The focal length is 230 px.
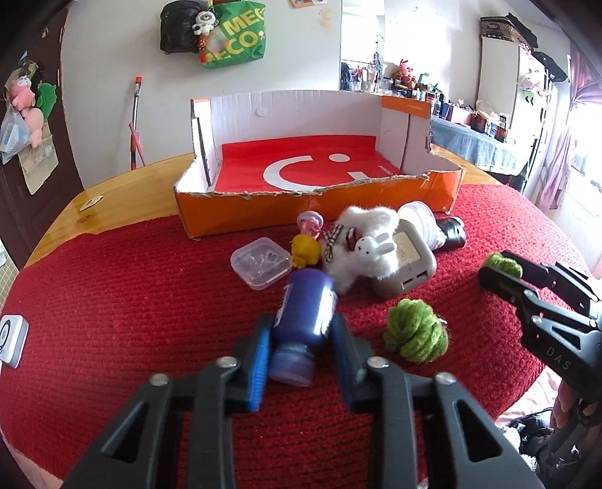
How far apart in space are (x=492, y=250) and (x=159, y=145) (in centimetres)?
151.3

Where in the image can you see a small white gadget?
[11, 340]

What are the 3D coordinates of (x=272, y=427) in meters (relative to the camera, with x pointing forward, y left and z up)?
(0.087, 0.014, -0.079)

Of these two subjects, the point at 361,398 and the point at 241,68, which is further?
the point at 241,68

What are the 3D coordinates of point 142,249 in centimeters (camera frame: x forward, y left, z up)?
(17.9, 14.9, 0.9)

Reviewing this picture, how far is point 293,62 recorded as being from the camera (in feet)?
3.047

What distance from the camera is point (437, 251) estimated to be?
174mm

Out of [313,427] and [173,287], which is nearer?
[313,427]

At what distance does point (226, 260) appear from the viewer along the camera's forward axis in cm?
16.8

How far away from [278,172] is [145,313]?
0.227m

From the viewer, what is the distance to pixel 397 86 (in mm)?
1017

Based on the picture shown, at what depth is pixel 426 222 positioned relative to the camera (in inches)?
6.03

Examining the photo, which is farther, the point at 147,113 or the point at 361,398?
the point at 147,113

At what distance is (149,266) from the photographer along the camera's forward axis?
165 mm

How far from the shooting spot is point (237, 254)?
15.7 centimetres

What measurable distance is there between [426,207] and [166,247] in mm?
221

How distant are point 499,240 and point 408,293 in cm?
16.6

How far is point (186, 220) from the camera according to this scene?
0.169m
